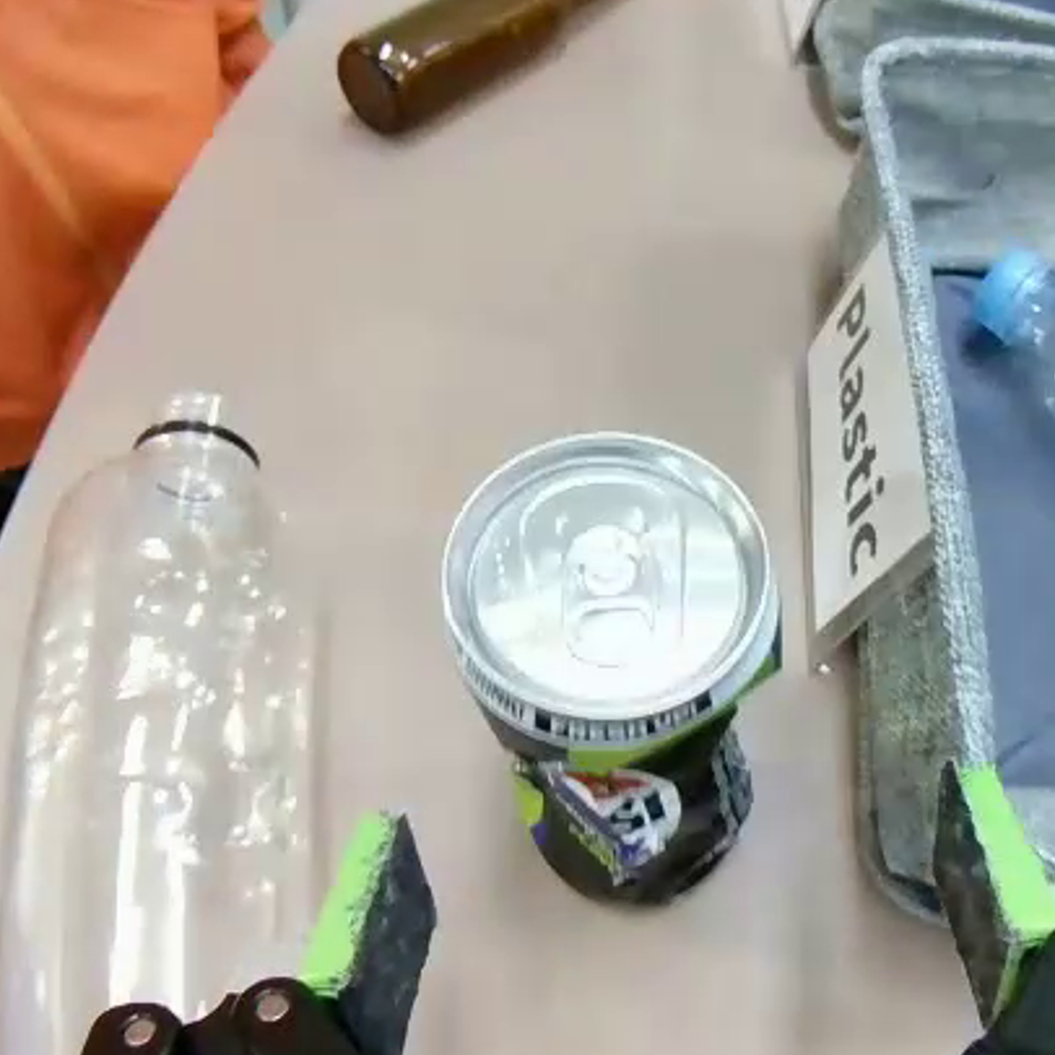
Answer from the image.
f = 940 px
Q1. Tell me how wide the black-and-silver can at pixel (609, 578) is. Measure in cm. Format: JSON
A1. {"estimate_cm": 4.9}

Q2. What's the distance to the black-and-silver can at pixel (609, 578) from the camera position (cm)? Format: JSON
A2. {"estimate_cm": 14.9}

